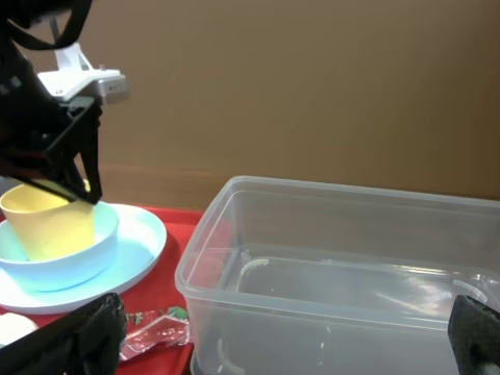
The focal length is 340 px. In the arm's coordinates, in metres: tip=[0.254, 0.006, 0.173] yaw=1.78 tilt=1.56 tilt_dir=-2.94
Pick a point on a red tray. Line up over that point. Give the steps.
Red tray: at (176, 218)
Spot straight below the gripper: below the image
Error right in the image ≈ -0.139 m
Error up in the image ≈ 0.328 m
Image right, in the arm's axes = (cos(yaw), sin(yaw)) = (cos(1.78), sin(1.78)) = (-0.208, 0.978)
Image up, in the arm's axes = (-sin(yaw), cos(yaw)) = (-0.978, -0.208)
Move = error right · image right + error up · image up = -0.139 · (-0.208, 0.978) + 0.328 · (-0.978, -0.208) = (-0.292, -0.204) m
New position = tip + move = (0.254, 0.006) + (-0.292, -0.204) = (-0.038, -0.198) m
Length of the move = √((-0.292)² + (-0.204)²) = 0.356 m
Lined up before moving (within 0.02 m)? 0.356 ≥ 0.02, so no
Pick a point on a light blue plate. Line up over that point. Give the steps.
Light blue plate: at (141, 232)
Spot straight below the gripper: below the image
Error right in the image ≈ -0.169 m
Error up in the image ≈ 0.282 m
Image right, in the arm's axes = (cos(yaw), sin(yaw)) = (cos(1.78), sin(1.78)) = (-0.208, 0.978)
Image up, in the arm's axes = (-sin(yaw), cos(yaw)) = (-0.978, -0.208)
Move = error right · image right + error up · image up = -0.169 · (-0.208, 0.978) + 0.282 · (-0.978, -0.208) = (-0.241, -0.224) m
New position = tip + move = (0.254, 0.006) + (-0.241, -0.224) = (0.013, -0.218) m
Length of the move = √((-0.241)² + (-0.224)²) = 0.329 m
Lined up before moving (within 0.02 m)? 0.329 ≥ 0.02, so no
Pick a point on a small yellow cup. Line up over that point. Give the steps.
Small yellow cup: at (51, 220)
Spot straight below the gripper: below the image
Error right in the image ≈ -0.213 m
Error up in the image ≈ 0.199 m
Image right, in the arm's axes = (cos(yaw), sin(yaw)) = (cos(1.78), sin(1.78)) = (-0.208, 0.978)
Image up, in the arm's axes = (-sin(yaw), cos(yaw)) = (-0.978, -0.208)
Move = error right · image right + error up · image up = -0.213 · (-0.208, 0.978) + 0.199 · (-0.978, -0.208) = (-0.150, -0.250) m
New position = tip + move = (0.254, 0.006) + (-0.150, -0.250) = (0.104, -0.244) m
Length of the move = √((-0.150)² + (-0.250)²) = 0.292 m
Lined up before moving (within 0.02 m)? 0.292 ≥ 0.02, so no
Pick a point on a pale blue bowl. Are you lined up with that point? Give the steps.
Pale blue bowl: at (57, 274)
Spot straight below the gripper: below the image
Error right in the image ≈ -0.199 m
Error up in the image ≈ 0.171 m
Image right, in the arm's axes = (cos(yaw), sin(yaw)) = (cos(1.78), sin(1.78)) = (-0.208, 0.978)
Image up, in the arm's axes = (-sin(yaw), cos(yaw)) = (-0.978, -0.208)
Move = error right · image right + error up · image up = -0.199 · (-0.208, 0.978) + 0.171 · (-0.978, -0.208) = (-0.126, -0.230) m
New position = tip + move = (0.254, 0.006) + (-0.126, -0.230) = (0.128, -0.224) m
Length of the move = √((-0.126)² + (-0.230)²) = 0.262 m
Lined up (within 0.02 m)? 0.262 ≥ 0.02, so no
